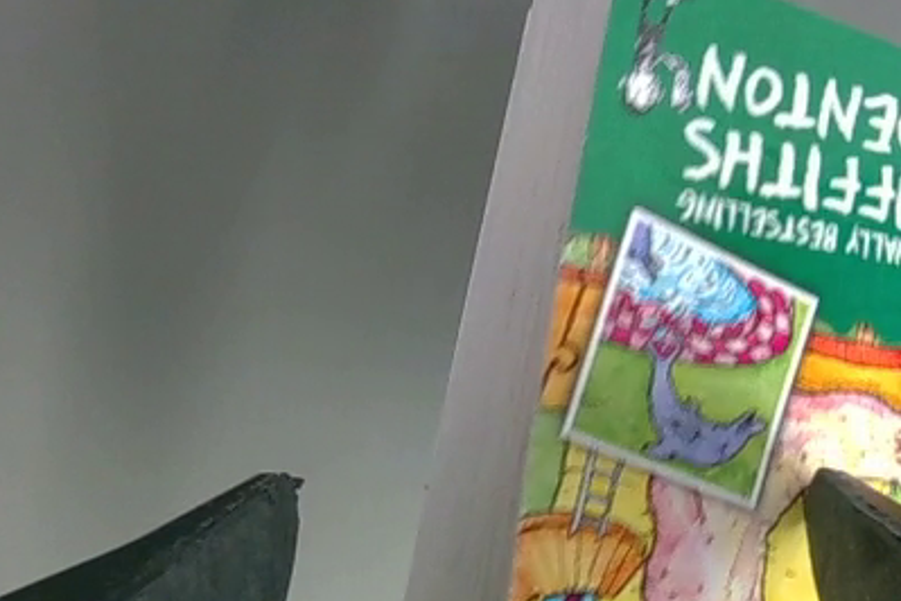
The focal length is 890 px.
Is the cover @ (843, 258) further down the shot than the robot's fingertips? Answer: no
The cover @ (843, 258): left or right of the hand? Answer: right
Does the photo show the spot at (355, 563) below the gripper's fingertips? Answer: yes
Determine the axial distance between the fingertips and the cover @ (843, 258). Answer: about 0.026 m
